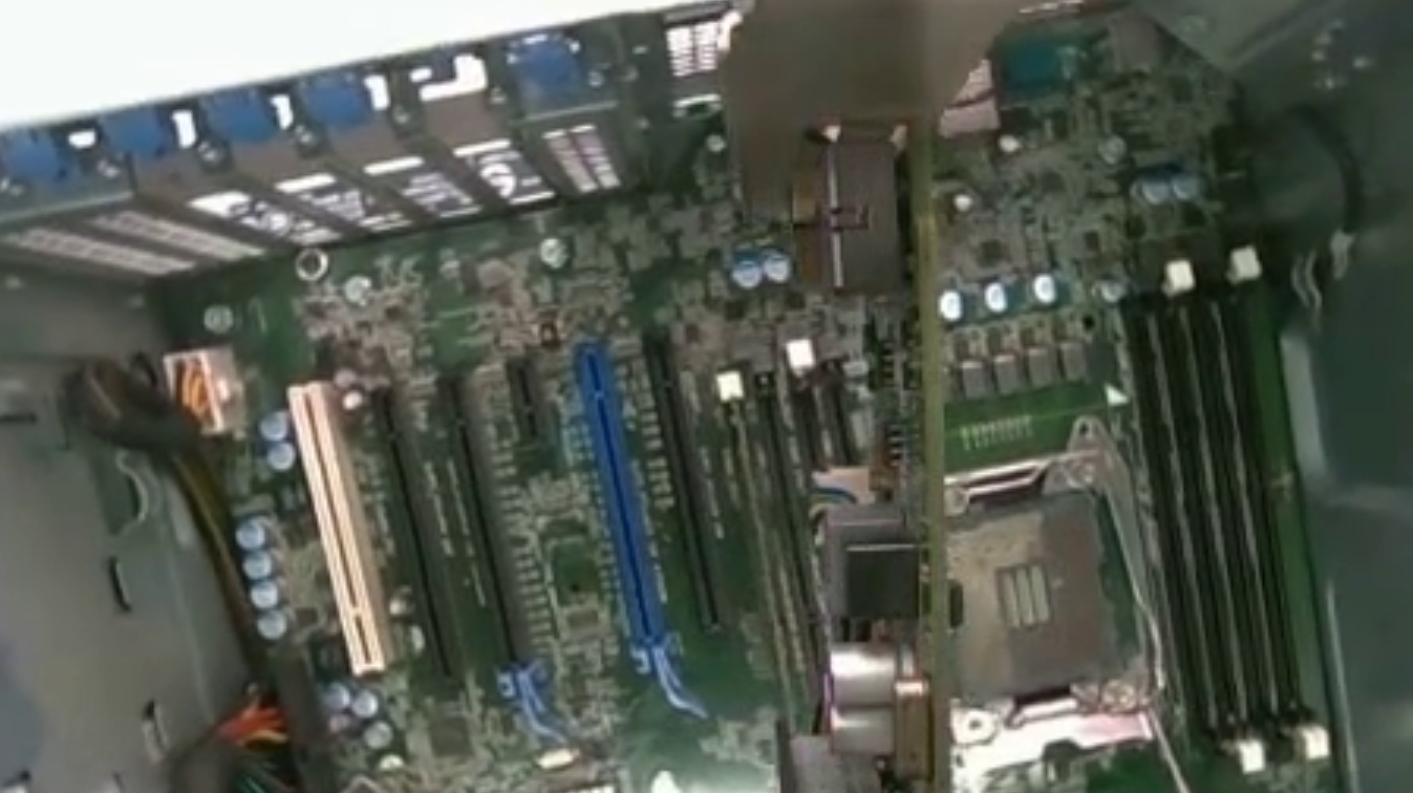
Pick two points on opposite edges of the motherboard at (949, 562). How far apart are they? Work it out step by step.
True span: about 30.5 cm
Edge pixels: (331, 732), (1293, 469)
Apparent span = sqrt((1293 - 331)^2 + (732 - 469)^2) = 997 px
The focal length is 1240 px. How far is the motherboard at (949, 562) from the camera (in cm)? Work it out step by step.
Depth = focal length * true span / apparent span = 1240 * 30.5 / 997 = 37.9 cm
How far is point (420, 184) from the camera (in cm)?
30.3
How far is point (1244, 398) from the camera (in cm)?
37.8
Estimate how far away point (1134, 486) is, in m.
0.382
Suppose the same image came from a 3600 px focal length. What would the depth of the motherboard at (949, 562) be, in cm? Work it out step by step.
Depth = focal length * true span / apparent span = 3600 * 30.5 / 997 = 110.1 cm
